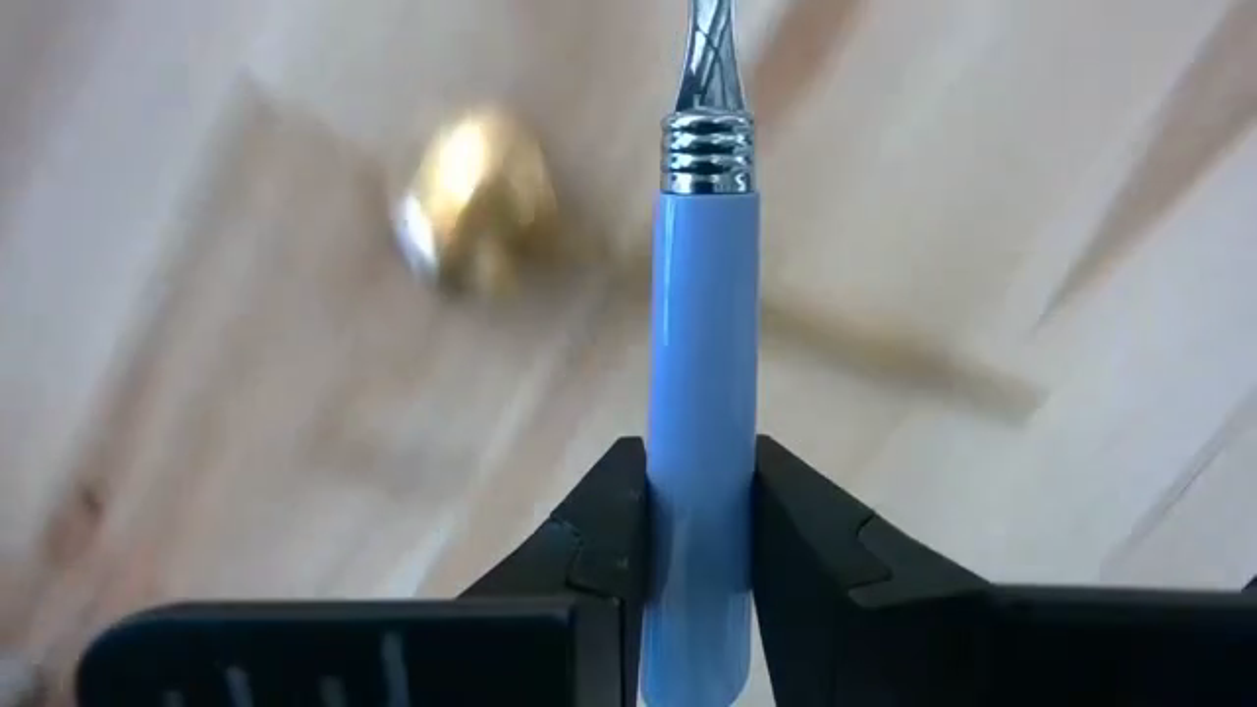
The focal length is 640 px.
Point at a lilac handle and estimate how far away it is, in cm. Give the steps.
Location: (704, 311)
Endpoints: (648, 448), (753, 450)
Span in pixels = √((753 - 648)² + (450 - 448)²) = 105 px
Real span ≈ 1.3 cm
Distance from the camera = focal length × real span / span in pixels = 640 × 1.3 / 105 = 7.9 cm
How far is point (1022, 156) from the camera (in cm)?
15.8
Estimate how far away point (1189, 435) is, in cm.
18.6
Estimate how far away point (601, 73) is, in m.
0.140
